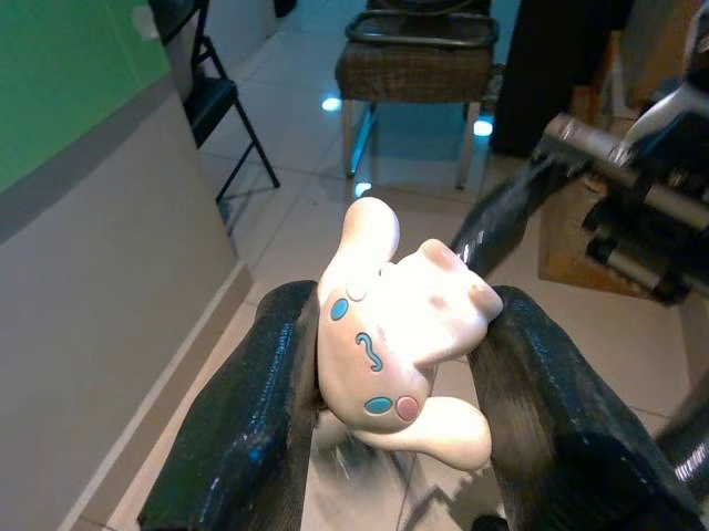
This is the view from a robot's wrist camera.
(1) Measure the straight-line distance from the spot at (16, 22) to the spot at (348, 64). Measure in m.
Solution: Approximately 0.705 meters.
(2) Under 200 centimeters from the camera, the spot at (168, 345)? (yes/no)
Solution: Yes.
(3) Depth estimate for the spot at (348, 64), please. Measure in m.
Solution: Approximately 1.057 meters.
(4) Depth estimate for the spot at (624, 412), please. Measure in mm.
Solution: Approximately 61 millimeters.
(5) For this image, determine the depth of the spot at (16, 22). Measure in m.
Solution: Approximately 0.484 meters.
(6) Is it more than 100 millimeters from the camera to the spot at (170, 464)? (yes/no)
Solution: No.
